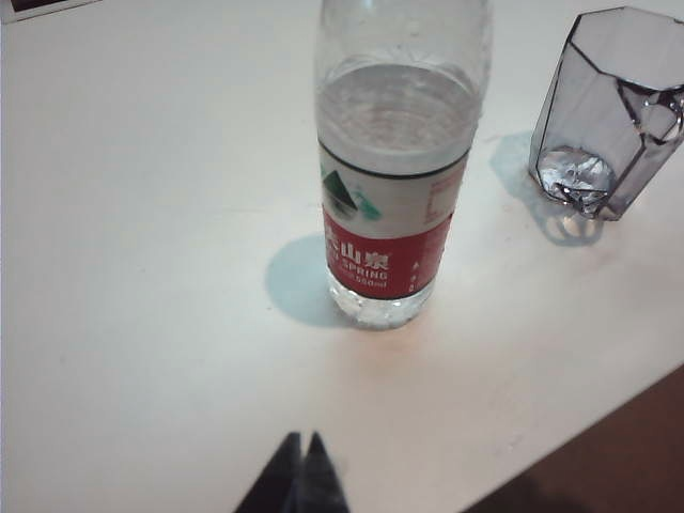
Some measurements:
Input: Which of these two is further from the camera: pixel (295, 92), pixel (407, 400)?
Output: pixel (295, 92)
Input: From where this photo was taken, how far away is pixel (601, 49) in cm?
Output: 30.4 centimeters
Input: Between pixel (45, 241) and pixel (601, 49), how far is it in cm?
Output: 37.6 centimeters
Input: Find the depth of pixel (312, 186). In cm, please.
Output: 34.9 centimeters
